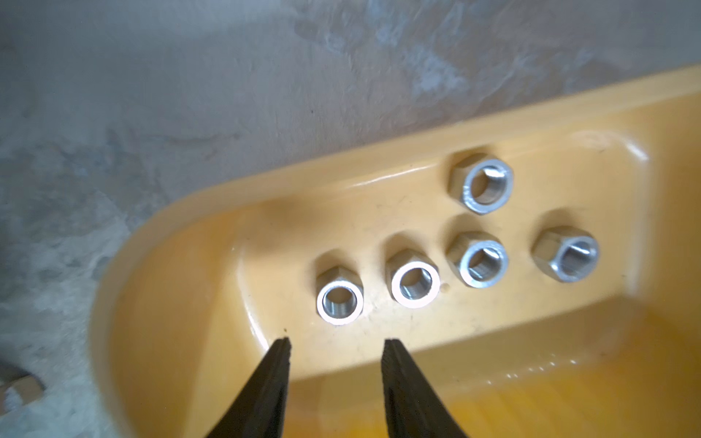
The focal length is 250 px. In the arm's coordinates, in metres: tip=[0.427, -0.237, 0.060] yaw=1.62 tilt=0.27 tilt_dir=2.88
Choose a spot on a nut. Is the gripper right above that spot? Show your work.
Nut: pixel (566, 250)
Going straight down, the gripper lands at: (337, 310)
Error right in the image ≈ 0.111 m
Error up in the image ≈ 0.027 m
Image right, in the arm's axes = (cos(yaw), sin(yaw)) = (cos(1.62), sin(1.62)) = (-0.049, 0.999)
Image up, in the arm's axes = (-sin(yaw), cos(yaw)) = (-0.999, -0.049)
Move = error right * image right + error up * image up = 0.111 * (-0.049, 0.999) + 0.027 * (-0.999, -0.049) = (-0.032, 0.110) m
New position = tip + move = (0.427, -0.237) + (-0.032, 0.110) = (0.395, -0.127) m
Distance to move = sqrt((-0.032)^2 + 0.110^2) = 0.115 m
Lined up (within 0.02 m)? 0.115 >= 0.02, so no
